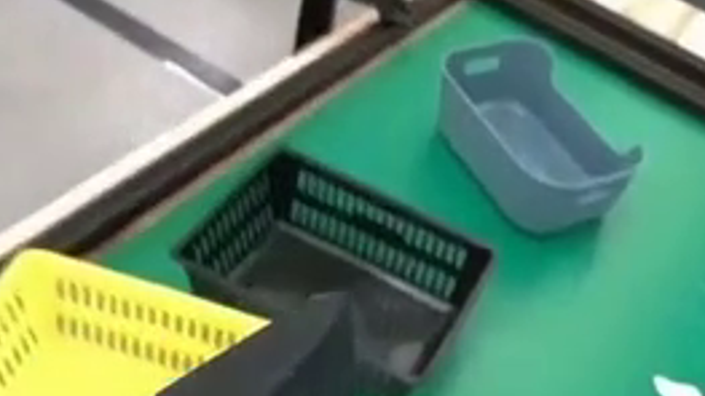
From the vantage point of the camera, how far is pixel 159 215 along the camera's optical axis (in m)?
0.569

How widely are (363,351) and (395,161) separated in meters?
0.170

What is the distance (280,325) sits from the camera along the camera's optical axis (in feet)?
0.305

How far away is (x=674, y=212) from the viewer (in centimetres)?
65.2

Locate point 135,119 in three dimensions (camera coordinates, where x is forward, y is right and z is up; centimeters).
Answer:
(183.1, -43.4, 16.2)

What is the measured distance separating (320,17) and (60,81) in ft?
4.091

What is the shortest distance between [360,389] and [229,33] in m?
1.699

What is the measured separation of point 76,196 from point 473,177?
10.67 inches

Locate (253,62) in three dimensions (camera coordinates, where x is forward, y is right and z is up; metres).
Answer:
(2.035, -0.221, 0.312)

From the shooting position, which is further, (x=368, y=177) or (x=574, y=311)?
(x=368, y=177)

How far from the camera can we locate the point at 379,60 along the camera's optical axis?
0.722 metres

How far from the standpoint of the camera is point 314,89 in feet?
2.219

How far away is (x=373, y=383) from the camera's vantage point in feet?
1.585

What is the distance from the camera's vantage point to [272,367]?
0.273 ft

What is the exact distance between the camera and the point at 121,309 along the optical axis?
464 millimetres

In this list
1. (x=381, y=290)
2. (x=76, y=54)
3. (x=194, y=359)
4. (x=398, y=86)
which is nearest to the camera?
(x=194, y=359)

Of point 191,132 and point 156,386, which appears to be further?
point 191,132

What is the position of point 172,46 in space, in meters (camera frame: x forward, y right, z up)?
(2.016, -0.397, 0.342)

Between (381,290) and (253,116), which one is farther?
(253,116)

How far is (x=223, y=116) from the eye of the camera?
2.042 ft

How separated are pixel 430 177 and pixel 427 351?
15.6 centimetres

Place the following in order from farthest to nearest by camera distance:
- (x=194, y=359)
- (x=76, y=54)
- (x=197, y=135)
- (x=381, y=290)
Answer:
(x=76, y=54) > (x=197, y=135) > (x=381, y=290) > (x=194, y=359)

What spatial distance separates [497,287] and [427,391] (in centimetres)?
9.8
